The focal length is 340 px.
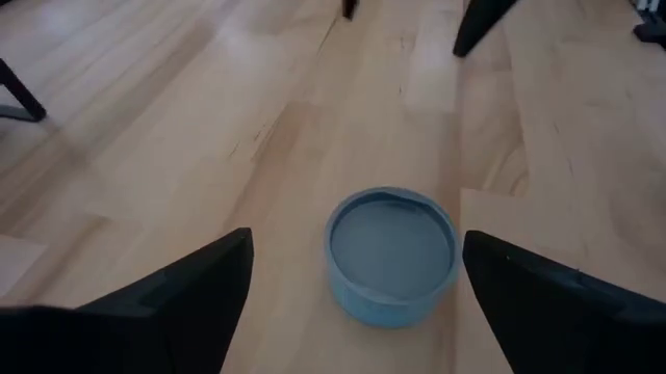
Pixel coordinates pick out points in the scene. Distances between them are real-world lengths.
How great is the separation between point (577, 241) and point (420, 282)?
0.118 metres

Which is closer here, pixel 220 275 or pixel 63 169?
pixel 220 275

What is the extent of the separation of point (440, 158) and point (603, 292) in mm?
187

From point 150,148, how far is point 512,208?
258mm

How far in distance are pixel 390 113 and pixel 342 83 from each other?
0.056 m

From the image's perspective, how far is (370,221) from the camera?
0.583 ft

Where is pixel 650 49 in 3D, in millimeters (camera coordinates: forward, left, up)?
(345, -326, 146)

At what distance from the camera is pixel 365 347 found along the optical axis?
166 mm

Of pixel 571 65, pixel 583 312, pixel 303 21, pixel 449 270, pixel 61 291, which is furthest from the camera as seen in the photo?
pixel 303 21

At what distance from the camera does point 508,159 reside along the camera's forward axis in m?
0.247

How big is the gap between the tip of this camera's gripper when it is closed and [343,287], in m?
0.052

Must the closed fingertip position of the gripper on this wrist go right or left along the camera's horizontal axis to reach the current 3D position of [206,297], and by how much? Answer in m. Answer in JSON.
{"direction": "left", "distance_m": 0.038}

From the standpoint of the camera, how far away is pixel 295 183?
230mm

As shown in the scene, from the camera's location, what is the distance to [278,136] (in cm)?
25.8

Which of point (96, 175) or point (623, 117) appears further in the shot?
point (623, 117)

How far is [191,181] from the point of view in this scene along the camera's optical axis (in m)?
0.229

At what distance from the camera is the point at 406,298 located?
0.501ft

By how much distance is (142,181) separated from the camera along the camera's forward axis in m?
0.229

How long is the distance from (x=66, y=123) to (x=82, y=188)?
7.9 centimetres

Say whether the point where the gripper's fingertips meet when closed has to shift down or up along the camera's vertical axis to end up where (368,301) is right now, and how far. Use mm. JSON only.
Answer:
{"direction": "down", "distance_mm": 30}

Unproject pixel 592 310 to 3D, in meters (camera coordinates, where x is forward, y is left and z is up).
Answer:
(0.062, -0.048, -0.022)

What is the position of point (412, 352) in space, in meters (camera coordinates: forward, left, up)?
(0.165, -0.038, -0.080)

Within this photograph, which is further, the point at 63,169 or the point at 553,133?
the point at 553,133

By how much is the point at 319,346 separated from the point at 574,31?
0.421 meters

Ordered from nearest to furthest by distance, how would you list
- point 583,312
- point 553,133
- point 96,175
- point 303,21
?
point 583,312 → point 96,175 → point 553,133 → point 303,21

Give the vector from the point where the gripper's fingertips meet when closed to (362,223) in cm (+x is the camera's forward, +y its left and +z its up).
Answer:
(6.7, -0.4, 0.2)

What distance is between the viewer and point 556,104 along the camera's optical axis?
28.7 centimetres
